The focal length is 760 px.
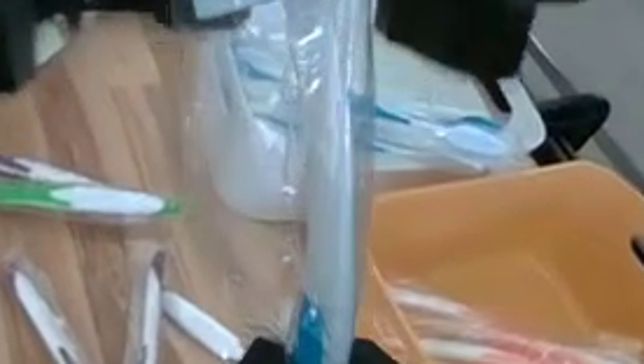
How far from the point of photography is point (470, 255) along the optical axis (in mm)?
483

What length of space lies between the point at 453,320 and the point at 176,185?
7.04 inches

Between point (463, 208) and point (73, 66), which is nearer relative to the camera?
point (463, 208)

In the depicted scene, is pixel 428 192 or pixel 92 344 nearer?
pixel 92 344

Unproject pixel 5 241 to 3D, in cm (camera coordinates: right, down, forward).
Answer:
(-16.7, 3.1, 38.3)

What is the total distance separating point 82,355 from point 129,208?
9.2 cm

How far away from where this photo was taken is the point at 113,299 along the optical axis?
0.385 metres

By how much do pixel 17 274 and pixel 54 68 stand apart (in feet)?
0.529

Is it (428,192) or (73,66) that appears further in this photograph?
(73,66)

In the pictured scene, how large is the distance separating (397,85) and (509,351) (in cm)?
18.9

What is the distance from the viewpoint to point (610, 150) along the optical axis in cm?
236.1

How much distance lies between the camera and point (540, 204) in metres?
0.476

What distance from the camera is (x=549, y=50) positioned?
2.588 metres

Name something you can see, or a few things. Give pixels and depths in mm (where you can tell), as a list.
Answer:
- wrapped blue toothbrush (309,169)
- orange tray (549,295): 497 mm

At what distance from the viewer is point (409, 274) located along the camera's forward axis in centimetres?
45.6

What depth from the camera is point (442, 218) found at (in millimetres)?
434

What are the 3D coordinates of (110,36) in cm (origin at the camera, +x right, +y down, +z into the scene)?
(-14.7, -10.1, 52.1)

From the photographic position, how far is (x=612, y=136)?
7.805 ft
